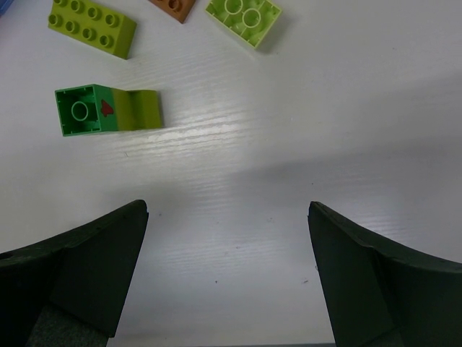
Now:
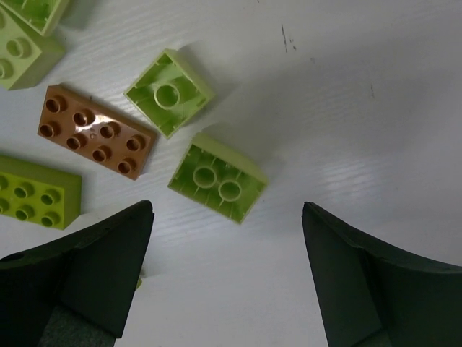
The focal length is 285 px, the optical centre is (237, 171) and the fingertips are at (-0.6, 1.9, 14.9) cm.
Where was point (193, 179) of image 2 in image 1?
[224, 6]
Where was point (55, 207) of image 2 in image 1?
[113, 31]
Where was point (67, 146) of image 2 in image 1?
out of view
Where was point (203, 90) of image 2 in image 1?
out of view
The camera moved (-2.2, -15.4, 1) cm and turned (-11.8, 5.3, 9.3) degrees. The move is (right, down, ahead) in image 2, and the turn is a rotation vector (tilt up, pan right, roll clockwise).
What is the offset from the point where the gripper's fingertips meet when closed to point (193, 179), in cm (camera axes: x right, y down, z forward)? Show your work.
Same point in image 1: (224, 6)
Lens distortion: small
Without the rotation = (224, 6) rotated by (11.8, -5.3, -9.3) degrees = (156, -80)
Disparity in y = -80 - 179 = -259 px
Pixels from centre = -80 - 171 = -251 px
Depth = (focal length × move down - pixels from centre × move ahead) / disparity = (285 × (-15.4) - (-251) × 1) / (-259) = (-4389 - (-251)) / (-259) = -4138 / (-259) = 16.0 cm
Right of the camera = (x - centre x) × depth / focal length = (193 - 237) × 16.0 / 285 = -2.5 cm
Down from the camera = (y - centre y) × depth / focal length = (179 - 171) × 16.0 / 285 = 0.4 cm
Offset = (right, down, depth) - fingertips = (-2.5, 0.4, 16.0) - (-0.6, 1.9, 14.9) = (-1.9, -1.5, 1.1) cm
If I closed now, would that point be between the fingertips? no
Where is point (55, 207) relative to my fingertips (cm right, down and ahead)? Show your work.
Same point in image 1: (113, 31)
Lens distortion: small
Without the rotation = (113, 31) rotated by (11.8, -5.3, -9.3) degrees = (30, -32)
Disparity in y = -32 - 207 = -239 px
Pixels from centre = -32 - 171 = -203 px
Depth = (focal length × move down - pixels from centre × move ahead) / disparity = (285 × (-15.4) - (-203) × 1) / (-239) = (-4389 - (-203)) / (-239) = -4186 / (-239) = 17.5 cm
Right of the camera = (x - centre x) × depth / focal length = (55 - 237) × 17.5 / 285 = -11.2 cm
Down from the camera = (y - centre y) × depth / focal length = (207 - 171) × 17.5 / 285 = 2.2 cm
Offset = (right, down, depth) - fingertips = (-11.2, 2.2, 17.5) - (-0.6, 1.9, 14.9) = (-10.6, 0.3, 2.6) cm
If I closed now, would that point be between the fingertips? no
